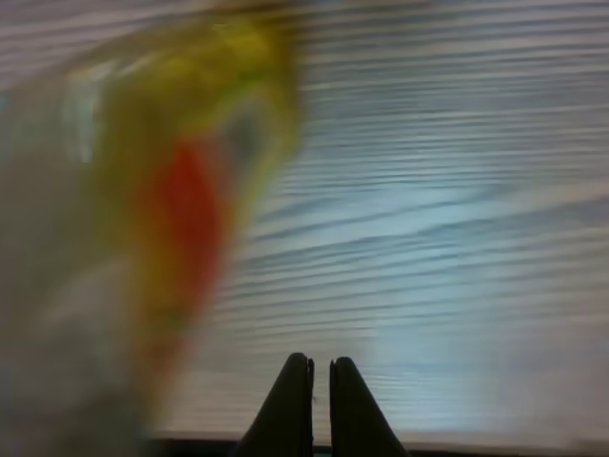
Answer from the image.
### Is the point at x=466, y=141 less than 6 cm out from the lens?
No.

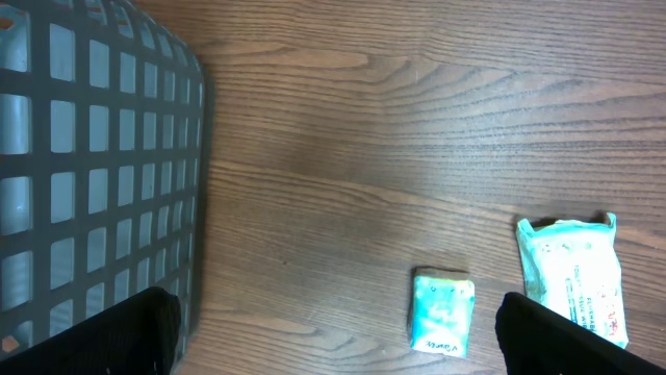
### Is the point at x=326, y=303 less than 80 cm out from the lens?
Yes.

